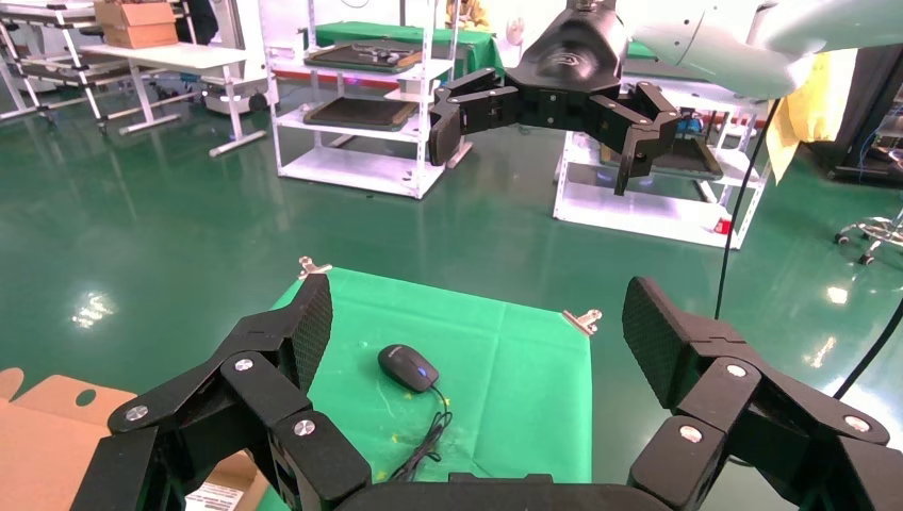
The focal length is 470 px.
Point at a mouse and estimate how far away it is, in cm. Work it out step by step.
Pixel: (406, 366)
Opposite edges: (386, 347), (427, 387)
Size in the image = sqrt((427 - 386)^2 + (387 - 347)^2) = 57 px
Physical size: about 8.6 cm
Depth = focal length * physical size / size in the image = 470 * 8.6 / 57 = 70.9 cm
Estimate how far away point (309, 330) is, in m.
0.133
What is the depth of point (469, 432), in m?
0.633
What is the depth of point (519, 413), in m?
0.661
